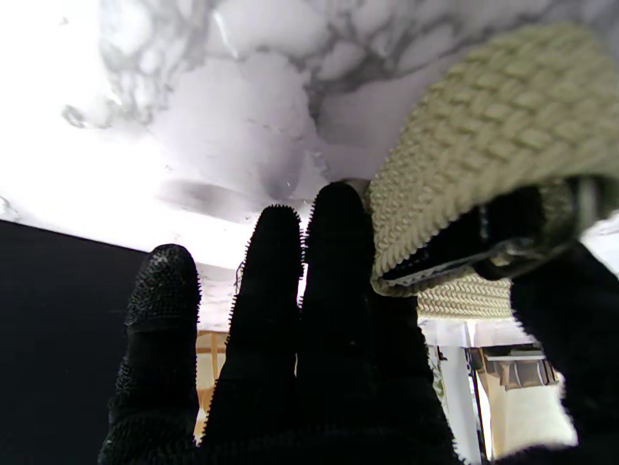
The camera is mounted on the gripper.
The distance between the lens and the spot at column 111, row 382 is 163 millimetres.
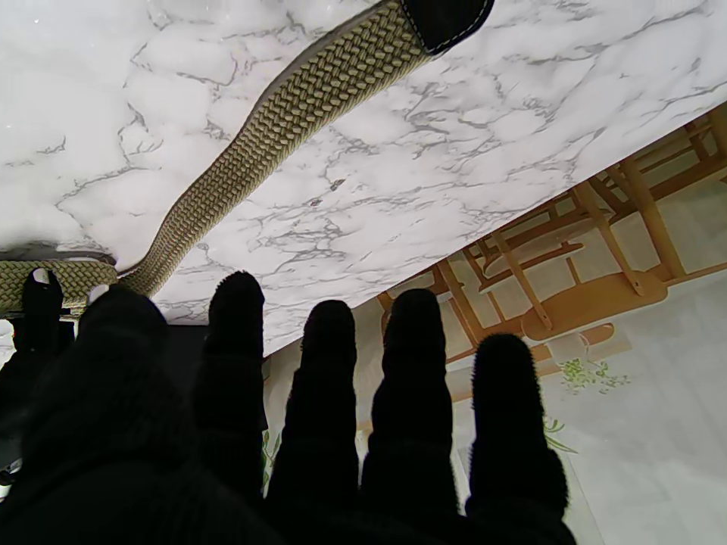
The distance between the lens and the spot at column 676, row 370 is 560 millimetres.
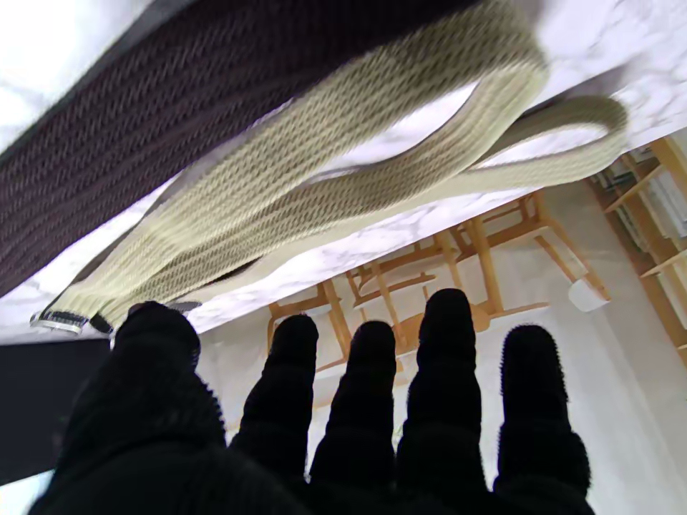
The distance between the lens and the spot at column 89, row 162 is 173 millimetres.
